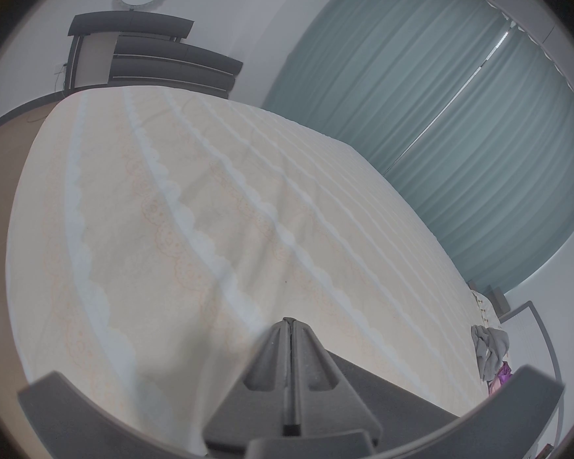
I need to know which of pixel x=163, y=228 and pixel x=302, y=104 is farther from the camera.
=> Pixel x=302, y=104
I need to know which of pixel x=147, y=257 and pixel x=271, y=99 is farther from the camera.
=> Pixel x=271, y=99
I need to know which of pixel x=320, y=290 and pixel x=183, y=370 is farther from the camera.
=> Pixel x=320, y=290
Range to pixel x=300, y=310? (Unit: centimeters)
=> 12.2 cm
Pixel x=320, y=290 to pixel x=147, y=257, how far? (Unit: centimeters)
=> 13.6 cm
